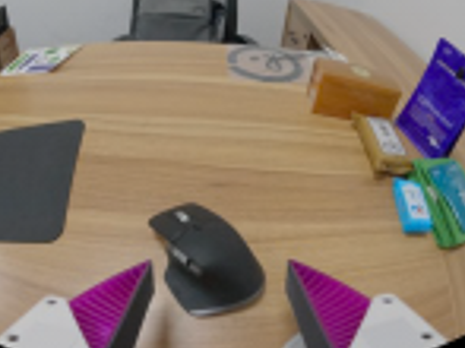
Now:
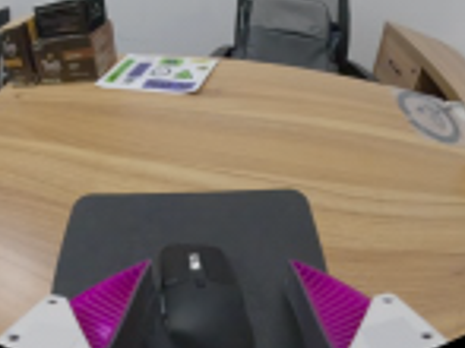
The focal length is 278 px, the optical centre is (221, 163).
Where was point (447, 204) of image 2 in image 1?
[233, 127]
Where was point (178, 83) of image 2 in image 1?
[49, 65]
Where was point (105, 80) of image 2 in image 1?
[7, 70]
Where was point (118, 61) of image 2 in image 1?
[19, 55]
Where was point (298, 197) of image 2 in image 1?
[79, 124]
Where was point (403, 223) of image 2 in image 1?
[162, 139]
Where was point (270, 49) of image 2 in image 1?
[155, 31]
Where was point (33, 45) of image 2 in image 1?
out of view
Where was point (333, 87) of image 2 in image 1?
[166, 50]
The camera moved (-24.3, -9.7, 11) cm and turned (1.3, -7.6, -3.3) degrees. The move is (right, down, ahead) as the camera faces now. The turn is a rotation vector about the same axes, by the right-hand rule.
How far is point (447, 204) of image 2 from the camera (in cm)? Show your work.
Same point in image 1: (233, 127)
Lens distortion: too large to triangulate
Depth by eye ≈ 28.5 cm
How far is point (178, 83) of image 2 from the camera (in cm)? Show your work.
Same point in image 1: (49, 65)
Lens distortion: too large to triangulate
Depth by eye ≈ 45.9 cm
